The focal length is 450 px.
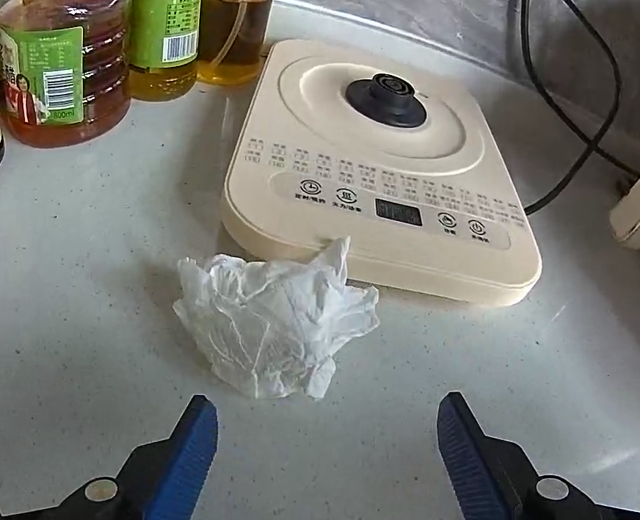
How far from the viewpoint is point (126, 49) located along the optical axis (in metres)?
0.231

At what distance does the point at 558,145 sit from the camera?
0.371 metres

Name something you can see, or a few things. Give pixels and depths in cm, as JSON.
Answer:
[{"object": "crumpled white tissue", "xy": [278, 333], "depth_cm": 15.9}]

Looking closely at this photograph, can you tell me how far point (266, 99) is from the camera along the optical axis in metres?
0.257

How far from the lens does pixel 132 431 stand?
5.79 inches

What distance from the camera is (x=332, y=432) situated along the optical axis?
6.58 inches

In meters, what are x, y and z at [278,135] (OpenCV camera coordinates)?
(-0.022, -0.067, 0.235)

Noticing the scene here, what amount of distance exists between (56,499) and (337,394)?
11.8 centimetres

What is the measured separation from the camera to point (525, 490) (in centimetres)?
7.0

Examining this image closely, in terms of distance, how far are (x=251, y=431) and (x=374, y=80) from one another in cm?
22.3

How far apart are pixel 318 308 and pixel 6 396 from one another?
0.423ft

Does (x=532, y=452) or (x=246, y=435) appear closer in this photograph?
(x=246, y=435)

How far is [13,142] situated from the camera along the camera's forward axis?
0.226 m

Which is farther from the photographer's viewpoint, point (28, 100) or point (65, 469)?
point (28, 100)

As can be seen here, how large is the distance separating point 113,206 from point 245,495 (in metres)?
0.153

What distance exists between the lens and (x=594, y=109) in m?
0.360

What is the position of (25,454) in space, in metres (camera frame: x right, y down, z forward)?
(-0.108, 0.069, 0.128)

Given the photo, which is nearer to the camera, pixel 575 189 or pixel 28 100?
pixel 28 100
